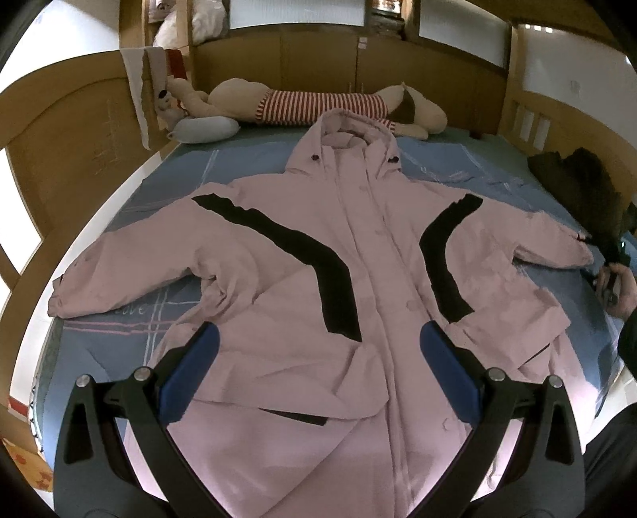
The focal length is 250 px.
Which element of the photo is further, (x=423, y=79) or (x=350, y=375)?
(x=423, y=79)

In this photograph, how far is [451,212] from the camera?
415mm

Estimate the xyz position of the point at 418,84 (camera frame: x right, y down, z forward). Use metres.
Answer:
(0.553, -0.927, 1.025)

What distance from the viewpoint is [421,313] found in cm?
26.4

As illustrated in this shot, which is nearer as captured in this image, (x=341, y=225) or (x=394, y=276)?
(x=394, y=276)

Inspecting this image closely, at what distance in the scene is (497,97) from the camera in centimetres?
102.3

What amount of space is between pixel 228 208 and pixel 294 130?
624 millimetres

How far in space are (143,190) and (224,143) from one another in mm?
362

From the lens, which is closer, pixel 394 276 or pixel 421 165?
pixel 394 276

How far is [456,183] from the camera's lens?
574 mm

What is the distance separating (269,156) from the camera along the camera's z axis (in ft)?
2.182

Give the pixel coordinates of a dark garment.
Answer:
(577, 179)

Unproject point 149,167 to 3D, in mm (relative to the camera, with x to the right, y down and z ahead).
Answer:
(-585, -296, 662)

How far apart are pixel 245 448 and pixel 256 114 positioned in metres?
0.999

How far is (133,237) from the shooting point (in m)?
0.356

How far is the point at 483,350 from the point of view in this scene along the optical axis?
196 millimetres

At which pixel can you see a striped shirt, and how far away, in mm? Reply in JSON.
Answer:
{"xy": [319, 106], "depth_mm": 847}

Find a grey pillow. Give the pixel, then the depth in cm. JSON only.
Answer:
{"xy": [203, 130], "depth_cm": 75.2}

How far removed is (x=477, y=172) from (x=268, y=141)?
2.379ft

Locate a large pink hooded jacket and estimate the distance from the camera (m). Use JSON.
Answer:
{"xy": [358, 255], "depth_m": 0.345}

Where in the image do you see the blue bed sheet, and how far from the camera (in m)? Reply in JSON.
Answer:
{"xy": [120, 319], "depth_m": 0.266}

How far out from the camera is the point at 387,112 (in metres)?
0.859
